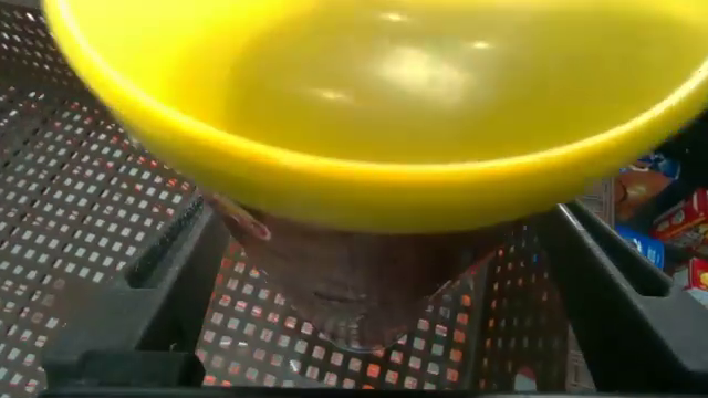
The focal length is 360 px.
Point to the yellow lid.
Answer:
(365, 111)

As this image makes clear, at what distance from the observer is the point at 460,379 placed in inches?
8.07

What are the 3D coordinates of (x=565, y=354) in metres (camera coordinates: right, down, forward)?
(0.089, 0.063, 0.151)

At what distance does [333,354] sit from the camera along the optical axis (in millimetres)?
211

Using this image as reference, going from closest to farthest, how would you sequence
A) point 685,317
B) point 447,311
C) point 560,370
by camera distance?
1. point 685,317
2. point 560,370
3. point 447,311

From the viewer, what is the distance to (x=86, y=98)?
0.29 metres

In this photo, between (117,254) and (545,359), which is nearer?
(545,359)

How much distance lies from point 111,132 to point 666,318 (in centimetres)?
34.5

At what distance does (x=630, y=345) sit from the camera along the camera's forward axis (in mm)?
78

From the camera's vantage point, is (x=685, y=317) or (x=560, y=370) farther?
(x=560, y=370)

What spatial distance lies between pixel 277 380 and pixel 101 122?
9.70 inches

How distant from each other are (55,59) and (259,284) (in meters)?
0.24

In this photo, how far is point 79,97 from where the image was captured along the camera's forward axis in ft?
0.97

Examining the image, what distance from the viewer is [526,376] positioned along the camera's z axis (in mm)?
170

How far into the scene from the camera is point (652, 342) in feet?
0.24

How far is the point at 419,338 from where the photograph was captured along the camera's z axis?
214 millimetres

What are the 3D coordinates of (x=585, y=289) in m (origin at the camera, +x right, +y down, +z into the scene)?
(0.060, 0.022, 0.092)

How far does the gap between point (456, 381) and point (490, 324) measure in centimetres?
3.8
